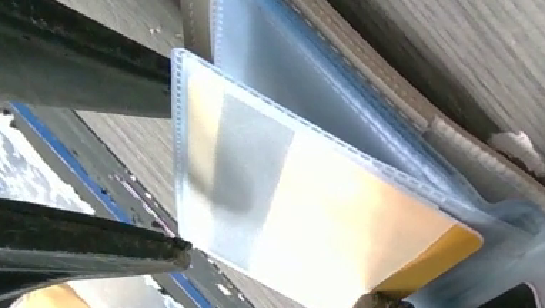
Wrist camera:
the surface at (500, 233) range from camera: 9.4cm
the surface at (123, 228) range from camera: 13.1cm
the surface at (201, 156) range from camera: 12.9cm
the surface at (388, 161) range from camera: 9.9cm
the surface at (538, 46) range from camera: 7.9cm
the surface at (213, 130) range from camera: 12.0cm
